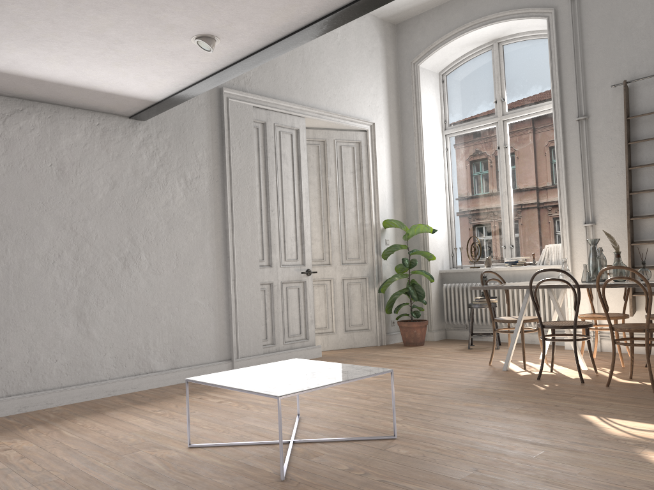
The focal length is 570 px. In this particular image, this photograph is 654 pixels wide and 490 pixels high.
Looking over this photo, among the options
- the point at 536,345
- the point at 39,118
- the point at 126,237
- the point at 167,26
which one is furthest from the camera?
the point at 536,345

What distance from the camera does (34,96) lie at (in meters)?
4.46

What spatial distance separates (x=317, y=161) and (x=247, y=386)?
183 inches

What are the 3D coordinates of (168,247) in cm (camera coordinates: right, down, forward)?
(-149, -2, 533)

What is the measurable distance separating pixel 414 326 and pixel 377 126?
8.85 feet

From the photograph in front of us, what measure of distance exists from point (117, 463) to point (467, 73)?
6.67 metres

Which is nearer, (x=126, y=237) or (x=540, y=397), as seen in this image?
(x=540, y=397)

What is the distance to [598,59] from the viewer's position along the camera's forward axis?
6.03 m

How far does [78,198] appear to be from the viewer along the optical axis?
4.78 m

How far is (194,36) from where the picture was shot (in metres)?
3.49

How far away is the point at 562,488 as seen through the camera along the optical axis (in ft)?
7.90

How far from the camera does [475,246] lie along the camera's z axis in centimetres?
768

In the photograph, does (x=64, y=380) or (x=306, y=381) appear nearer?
(x=306, y=381)

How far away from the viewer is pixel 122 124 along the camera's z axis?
16.7ft

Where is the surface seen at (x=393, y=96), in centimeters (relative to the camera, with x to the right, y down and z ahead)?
(93, -214, 787)

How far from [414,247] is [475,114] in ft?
6.49

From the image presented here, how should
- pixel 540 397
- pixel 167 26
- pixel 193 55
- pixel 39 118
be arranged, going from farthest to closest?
pixel 39 118, pixel 540 397, pixel 193 55, pixel 167 26

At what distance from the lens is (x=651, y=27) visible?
5666 millimetres

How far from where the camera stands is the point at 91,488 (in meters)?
2.67

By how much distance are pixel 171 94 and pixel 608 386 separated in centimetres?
411

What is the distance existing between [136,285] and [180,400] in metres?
1.17

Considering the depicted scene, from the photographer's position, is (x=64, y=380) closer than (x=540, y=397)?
No

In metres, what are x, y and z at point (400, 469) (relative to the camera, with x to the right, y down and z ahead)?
(0.35, 1.06, 2.73)
